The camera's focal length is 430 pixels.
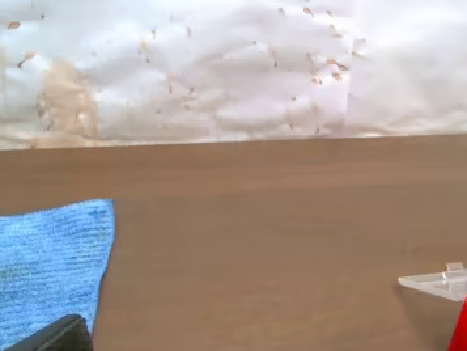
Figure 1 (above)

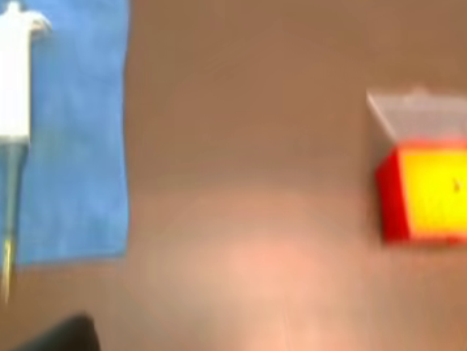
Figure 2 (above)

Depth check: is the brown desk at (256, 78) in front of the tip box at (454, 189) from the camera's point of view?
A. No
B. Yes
A.
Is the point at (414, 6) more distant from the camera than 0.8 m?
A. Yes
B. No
B.
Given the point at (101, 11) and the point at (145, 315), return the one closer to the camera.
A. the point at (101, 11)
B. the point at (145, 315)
B.
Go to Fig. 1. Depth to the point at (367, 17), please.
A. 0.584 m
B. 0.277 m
A.
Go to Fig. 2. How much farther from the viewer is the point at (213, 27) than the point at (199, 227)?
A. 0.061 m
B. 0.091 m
A.
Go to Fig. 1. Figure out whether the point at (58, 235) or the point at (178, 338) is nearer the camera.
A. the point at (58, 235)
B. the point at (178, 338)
B.
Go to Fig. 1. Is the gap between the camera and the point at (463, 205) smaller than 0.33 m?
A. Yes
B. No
B.
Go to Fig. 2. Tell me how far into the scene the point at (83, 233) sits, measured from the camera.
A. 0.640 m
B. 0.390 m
B.
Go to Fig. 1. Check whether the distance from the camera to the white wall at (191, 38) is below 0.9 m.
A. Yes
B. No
A.
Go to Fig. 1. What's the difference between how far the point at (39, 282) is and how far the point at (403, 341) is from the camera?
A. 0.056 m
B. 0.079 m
A.
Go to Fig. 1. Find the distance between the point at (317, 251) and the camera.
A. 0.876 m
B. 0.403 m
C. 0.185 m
B.
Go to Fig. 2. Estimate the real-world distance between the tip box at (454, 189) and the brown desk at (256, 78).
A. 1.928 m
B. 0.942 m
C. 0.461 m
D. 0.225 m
D.
